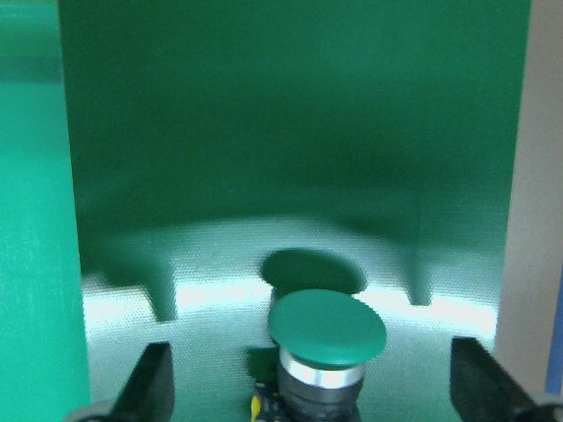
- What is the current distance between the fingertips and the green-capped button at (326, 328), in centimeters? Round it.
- 2 cm.
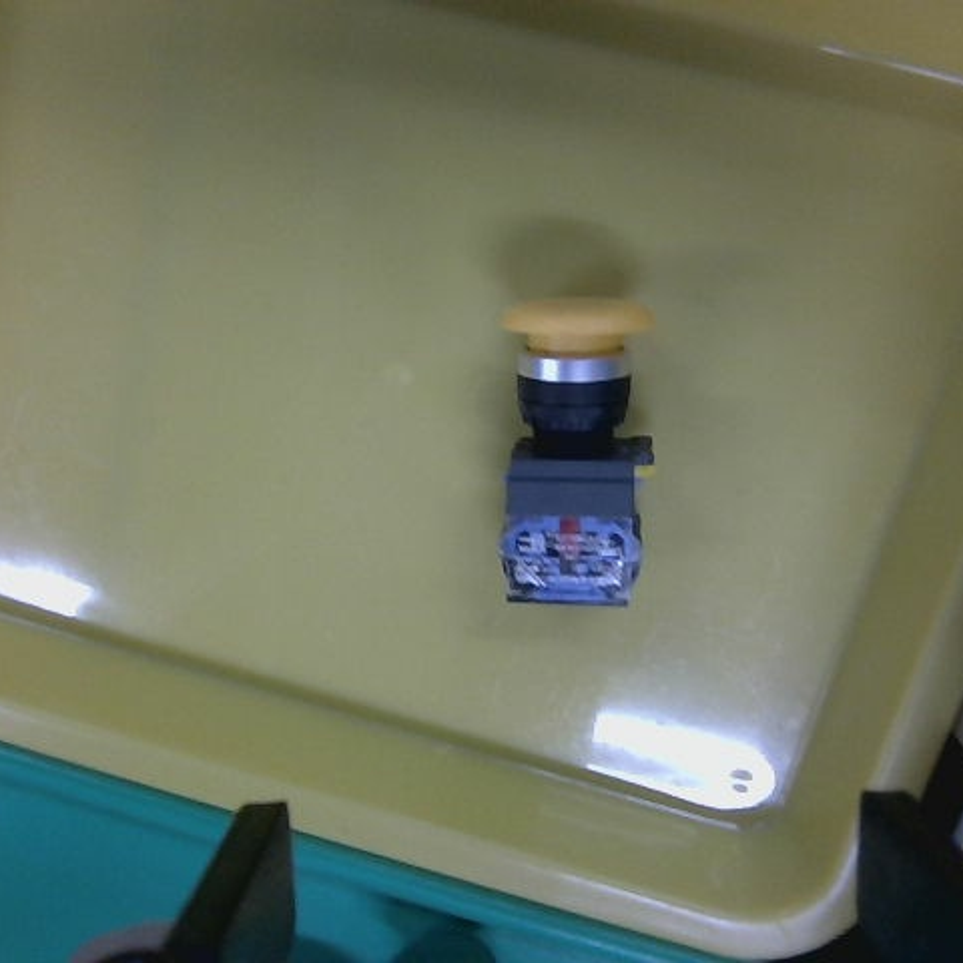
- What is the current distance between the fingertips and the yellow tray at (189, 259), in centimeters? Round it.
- 19 cm.
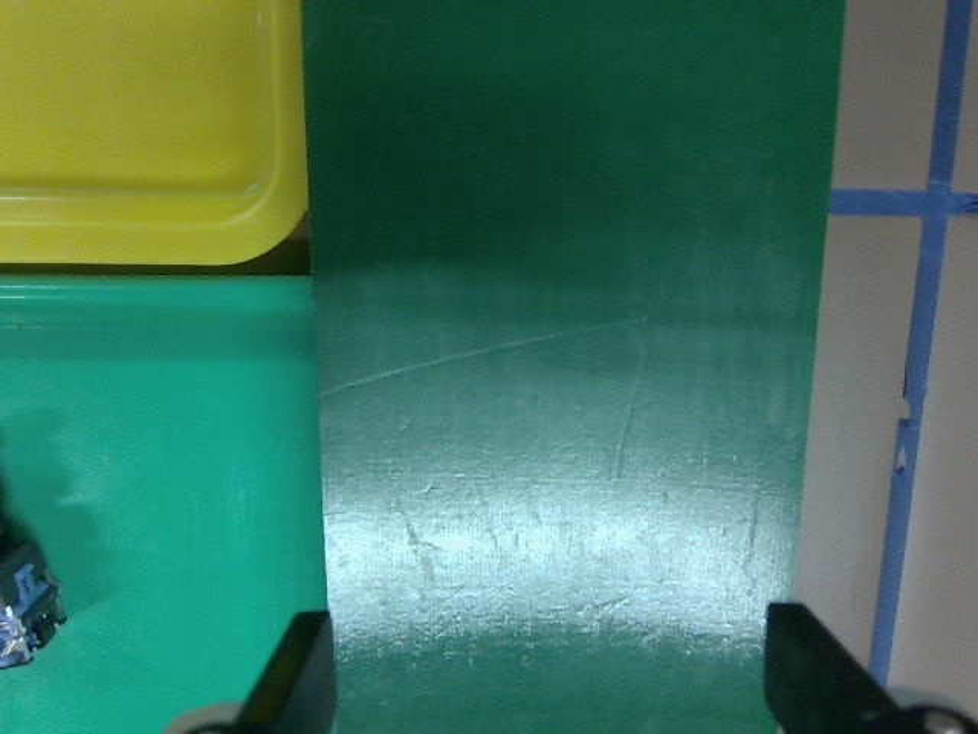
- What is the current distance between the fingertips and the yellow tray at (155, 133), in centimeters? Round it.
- 22 cm.
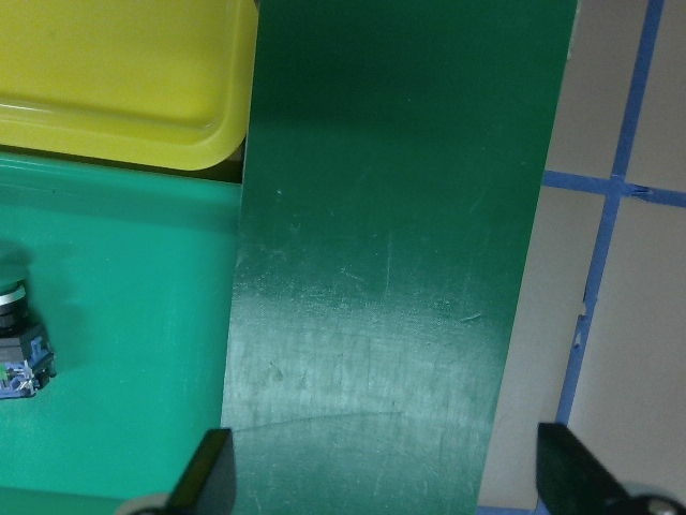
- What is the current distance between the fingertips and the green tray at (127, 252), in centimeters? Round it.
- 23 cm.
